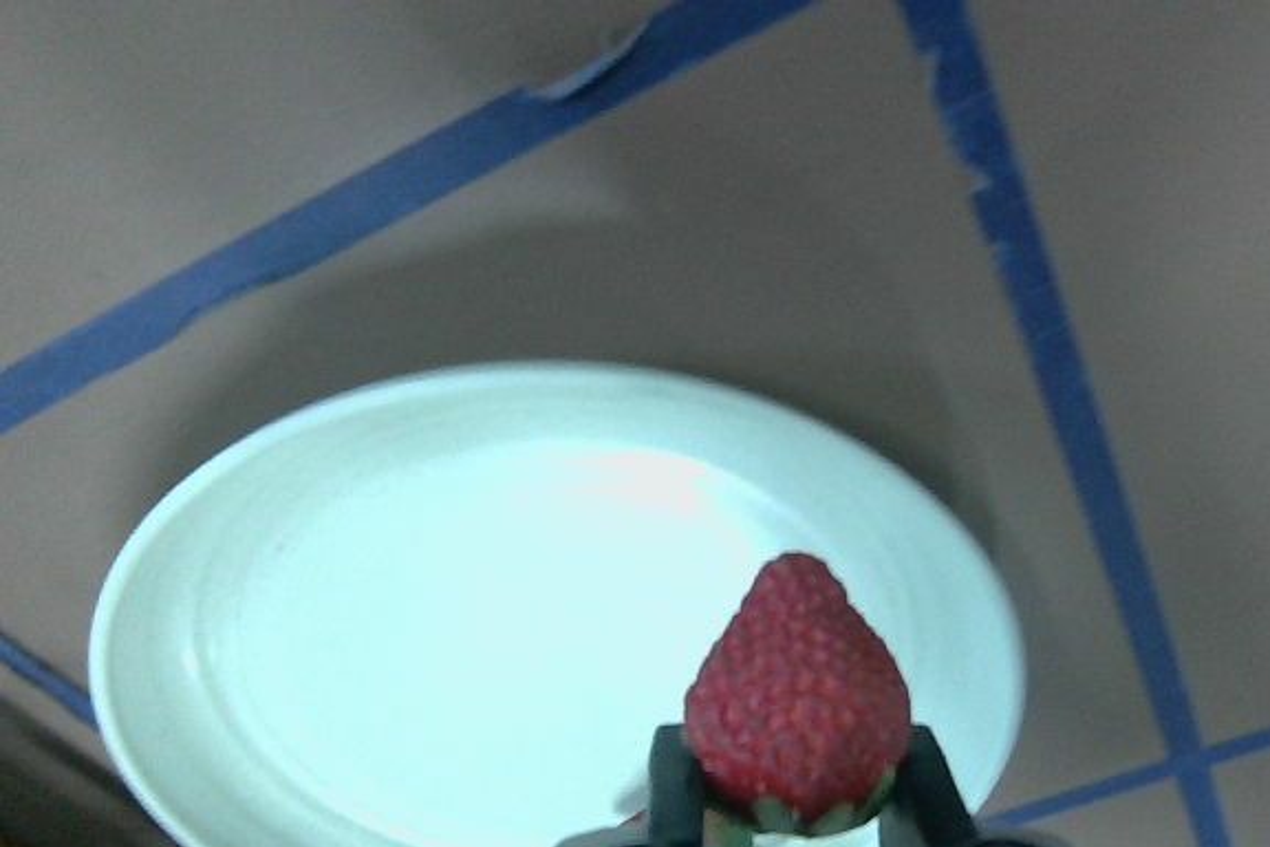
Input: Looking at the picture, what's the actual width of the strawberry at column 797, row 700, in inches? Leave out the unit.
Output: 1.1
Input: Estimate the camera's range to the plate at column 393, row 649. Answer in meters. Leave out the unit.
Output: 0.231
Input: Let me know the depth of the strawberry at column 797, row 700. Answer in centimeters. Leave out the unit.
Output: 12.4
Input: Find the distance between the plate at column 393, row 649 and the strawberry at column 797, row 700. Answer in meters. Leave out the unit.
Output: 0.136
